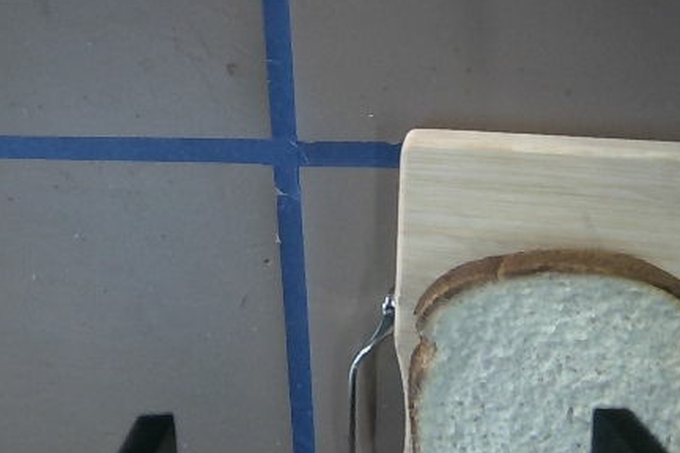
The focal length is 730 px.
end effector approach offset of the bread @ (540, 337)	8.1 cm
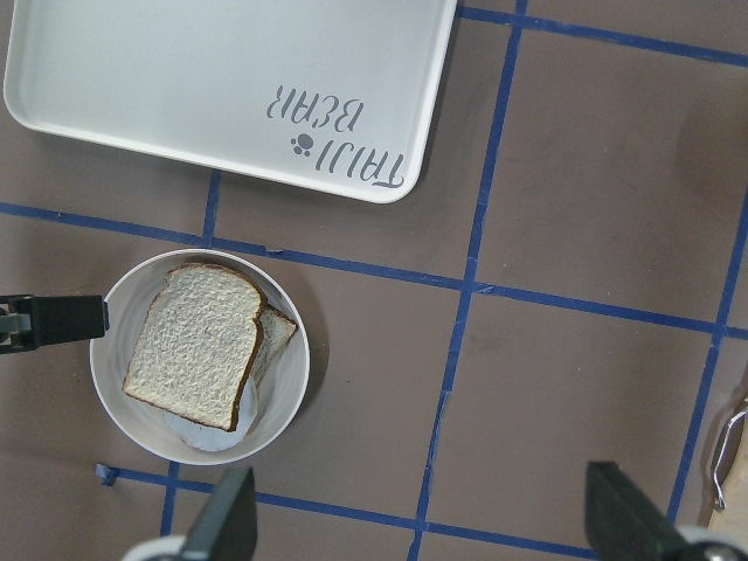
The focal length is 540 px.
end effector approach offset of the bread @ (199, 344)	32.0 cm
